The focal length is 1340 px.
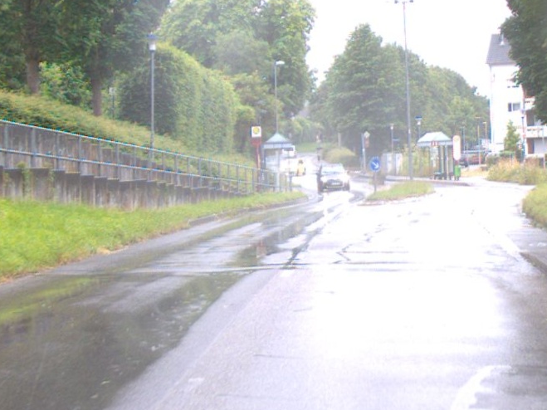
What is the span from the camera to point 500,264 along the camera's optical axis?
63.1 ft

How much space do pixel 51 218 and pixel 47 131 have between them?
10.9 metres

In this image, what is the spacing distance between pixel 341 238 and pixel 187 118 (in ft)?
106

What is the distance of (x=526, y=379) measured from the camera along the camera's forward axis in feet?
29.5

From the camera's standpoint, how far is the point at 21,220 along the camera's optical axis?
22.1 meters

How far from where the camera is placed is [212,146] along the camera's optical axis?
6683 centimetres

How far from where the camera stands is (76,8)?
38.1 meters

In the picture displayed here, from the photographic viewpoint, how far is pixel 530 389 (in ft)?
28.3

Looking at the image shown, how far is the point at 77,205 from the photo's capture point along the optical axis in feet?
92.2

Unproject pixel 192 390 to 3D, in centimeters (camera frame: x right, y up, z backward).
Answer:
(-52, -115, -886)

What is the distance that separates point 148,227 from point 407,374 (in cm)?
1920

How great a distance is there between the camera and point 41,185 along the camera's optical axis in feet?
88.9

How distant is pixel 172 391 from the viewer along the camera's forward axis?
8.90 m

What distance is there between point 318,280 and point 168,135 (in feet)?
105

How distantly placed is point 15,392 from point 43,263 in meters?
10.4

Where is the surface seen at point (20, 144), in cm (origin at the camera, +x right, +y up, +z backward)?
(-589, 135, -3207)

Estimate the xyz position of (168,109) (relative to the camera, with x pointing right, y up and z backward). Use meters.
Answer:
(-4.20, 3.68, -54.52)

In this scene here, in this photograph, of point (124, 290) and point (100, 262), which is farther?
point (100, 262)

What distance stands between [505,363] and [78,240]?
13663mm
